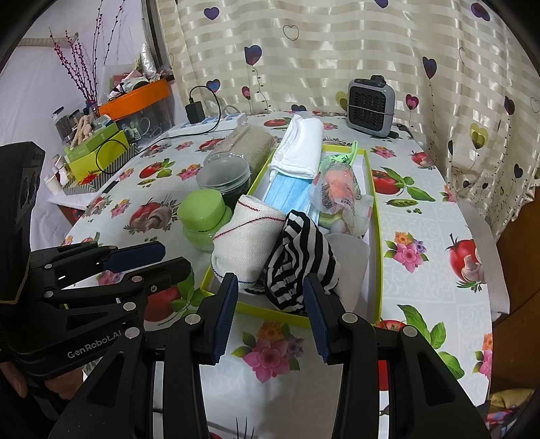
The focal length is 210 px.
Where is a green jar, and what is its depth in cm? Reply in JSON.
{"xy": [203, 212], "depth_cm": 19.9}
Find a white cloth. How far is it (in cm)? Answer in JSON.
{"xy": [297, 157], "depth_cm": 21.0}
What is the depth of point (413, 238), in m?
0.211
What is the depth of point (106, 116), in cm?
51.8
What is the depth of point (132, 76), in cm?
46.5
